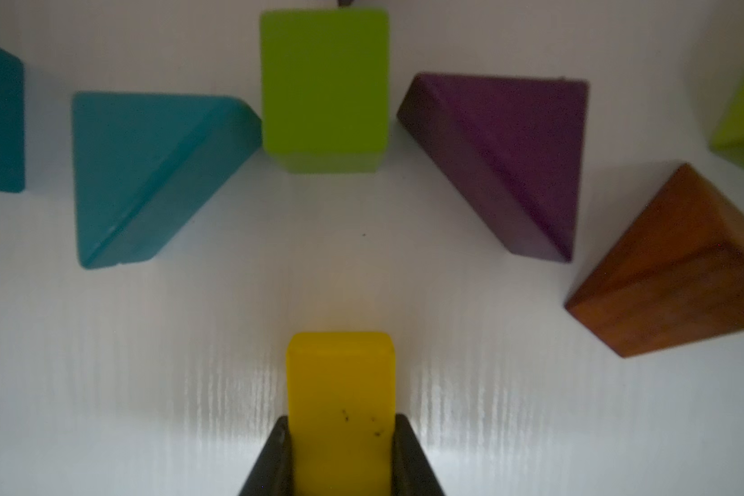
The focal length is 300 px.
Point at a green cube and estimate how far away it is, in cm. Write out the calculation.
Location: (324, 84)
Endpoints: (261, 90), (389, 90)
Span in pixels = 389 - 261 = 128 px
Physical span ≈ 3.1 cm
Depth = focal length * physical span / span in pixels = 300 * 3.1 / 128 = 7.3 cm
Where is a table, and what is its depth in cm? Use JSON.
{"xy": [88, 374], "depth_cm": 10.9}
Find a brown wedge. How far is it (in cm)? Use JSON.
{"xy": [674, 274], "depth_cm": 8.2}
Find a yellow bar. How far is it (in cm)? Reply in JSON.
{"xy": [338, 374], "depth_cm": 8.3}
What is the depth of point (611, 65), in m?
0.097
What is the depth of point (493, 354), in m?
0.112
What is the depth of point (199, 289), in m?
0.107
